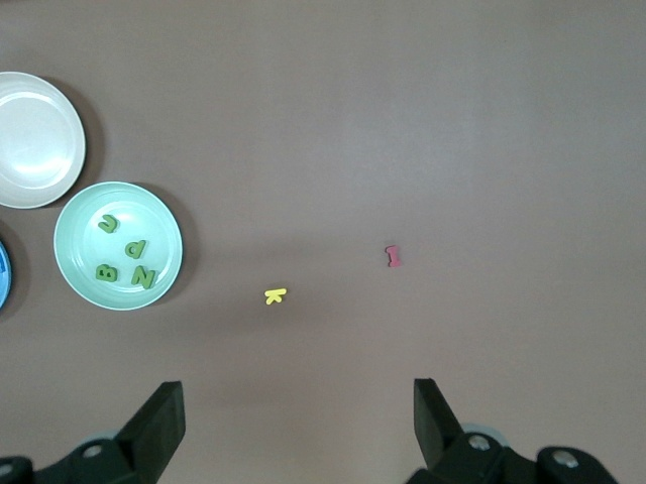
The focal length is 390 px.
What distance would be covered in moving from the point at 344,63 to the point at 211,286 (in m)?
0.399

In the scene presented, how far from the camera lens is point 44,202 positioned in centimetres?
58.6

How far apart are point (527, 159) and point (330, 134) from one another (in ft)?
0.987

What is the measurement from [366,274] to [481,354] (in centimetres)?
22.9

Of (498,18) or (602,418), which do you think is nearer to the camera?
(498,18)

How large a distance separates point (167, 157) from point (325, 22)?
312 millimetres

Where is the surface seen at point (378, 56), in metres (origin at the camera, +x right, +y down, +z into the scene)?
(0.078, -0.276, 0.574)

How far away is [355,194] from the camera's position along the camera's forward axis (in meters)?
0.600

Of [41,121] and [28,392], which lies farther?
[28,392]

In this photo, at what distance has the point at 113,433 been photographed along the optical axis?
2.152 ft

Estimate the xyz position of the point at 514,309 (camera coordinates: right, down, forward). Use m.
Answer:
(0.300, 0.104, 0.618)

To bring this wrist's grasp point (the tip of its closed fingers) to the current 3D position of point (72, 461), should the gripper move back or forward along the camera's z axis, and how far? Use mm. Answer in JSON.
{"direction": "back", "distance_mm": 64}

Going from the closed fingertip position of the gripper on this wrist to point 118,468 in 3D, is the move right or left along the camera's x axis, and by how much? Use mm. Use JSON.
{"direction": "left", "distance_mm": 39}

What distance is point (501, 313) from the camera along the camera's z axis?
2.030 feet

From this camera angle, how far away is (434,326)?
24.53 inches

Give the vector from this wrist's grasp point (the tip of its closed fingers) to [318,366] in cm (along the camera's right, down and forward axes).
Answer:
(0.0, 14.1, 47.2)

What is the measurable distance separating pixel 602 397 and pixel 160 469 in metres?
0.739

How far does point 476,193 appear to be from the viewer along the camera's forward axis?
0.596 m

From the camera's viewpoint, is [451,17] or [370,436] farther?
[370,436]

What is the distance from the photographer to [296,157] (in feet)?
1.950

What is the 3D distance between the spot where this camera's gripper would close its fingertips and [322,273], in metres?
0.452

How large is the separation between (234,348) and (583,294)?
0.564 meters

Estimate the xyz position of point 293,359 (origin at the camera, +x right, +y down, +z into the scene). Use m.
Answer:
(-0.052, 0.189, 0.635)

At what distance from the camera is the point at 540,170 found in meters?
0.590

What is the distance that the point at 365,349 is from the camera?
63.0 centimetres
